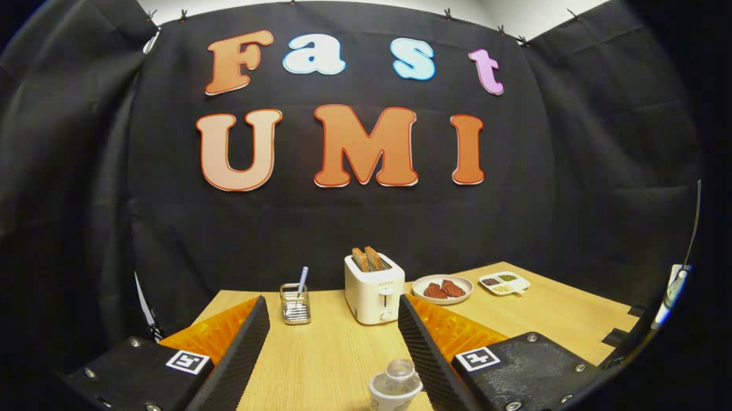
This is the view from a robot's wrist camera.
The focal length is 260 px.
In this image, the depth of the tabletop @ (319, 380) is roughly 35.8 cm.
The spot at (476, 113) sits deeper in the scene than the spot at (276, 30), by 19.7 cm.
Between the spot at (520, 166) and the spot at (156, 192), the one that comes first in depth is the spot at (156, 192).
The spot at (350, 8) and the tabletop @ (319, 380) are 139.6 cm apart.
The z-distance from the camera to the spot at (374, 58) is 80.2 cm.
